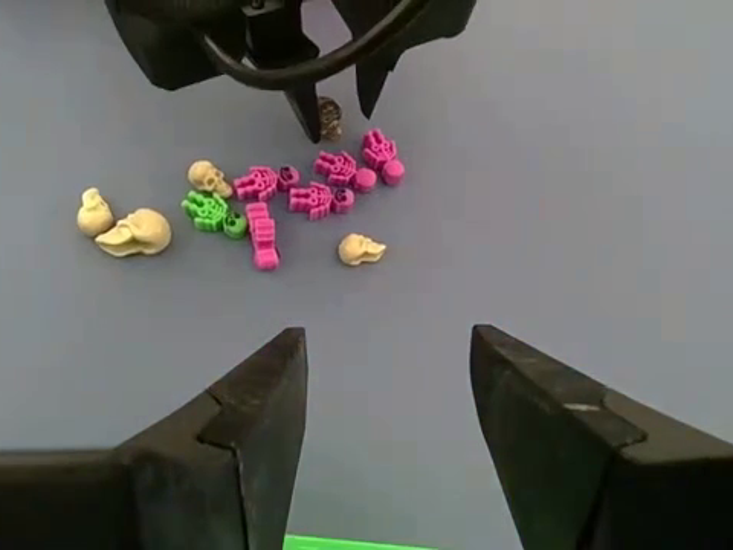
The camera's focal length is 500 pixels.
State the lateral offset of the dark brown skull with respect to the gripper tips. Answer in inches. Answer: Left: 0.6 in
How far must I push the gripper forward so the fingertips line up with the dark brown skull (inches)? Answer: Roughly 8.0 in
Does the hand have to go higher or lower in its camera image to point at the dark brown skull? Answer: Up
